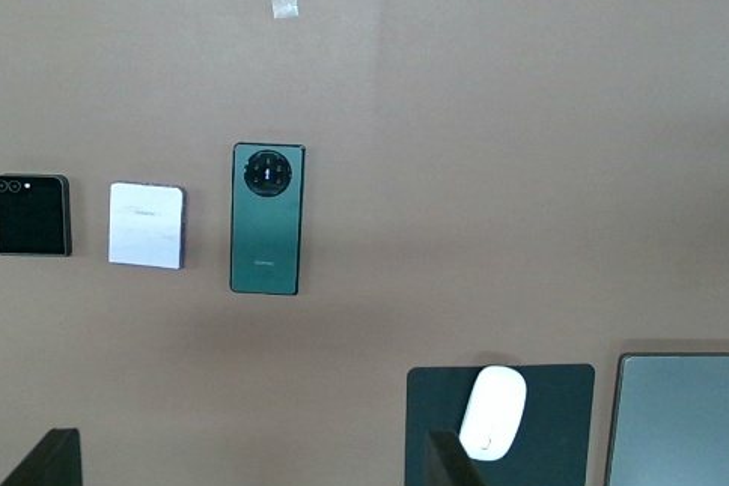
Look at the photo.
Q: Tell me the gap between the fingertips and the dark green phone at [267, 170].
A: roughly 43.7cm
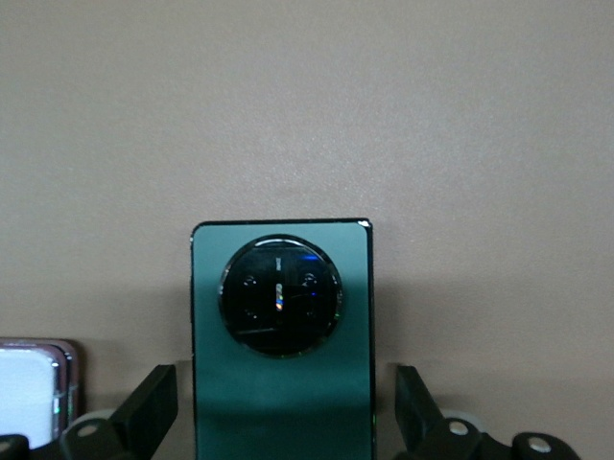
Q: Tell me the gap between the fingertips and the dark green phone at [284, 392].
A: roughly 3.0cm
